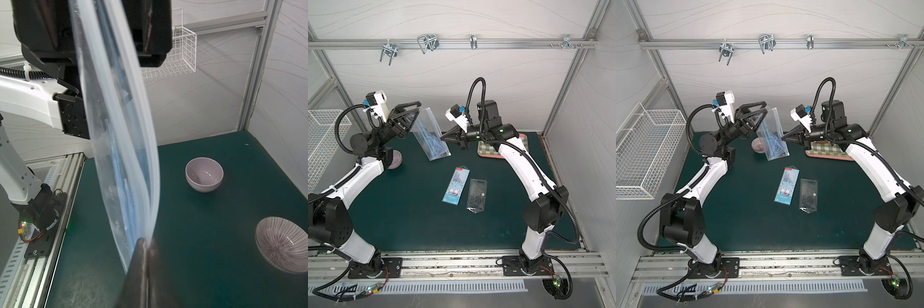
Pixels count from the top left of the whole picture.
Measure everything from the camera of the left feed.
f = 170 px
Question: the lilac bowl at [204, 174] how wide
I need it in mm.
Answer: 121mm

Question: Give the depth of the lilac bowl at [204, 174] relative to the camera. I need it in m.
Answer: 0.603m

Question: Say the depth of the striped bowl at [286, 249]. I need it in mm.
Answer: 407mm

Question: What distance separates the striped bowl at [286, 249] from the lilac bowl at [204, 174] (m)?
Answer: 0.272m

